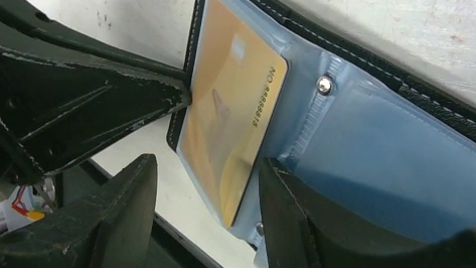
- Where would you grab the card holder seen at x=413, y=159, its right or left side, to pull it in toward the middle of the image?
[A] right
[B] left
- [B]
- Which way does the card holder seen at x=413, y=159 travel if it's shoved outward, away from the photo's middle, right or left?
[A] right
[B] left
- [A]
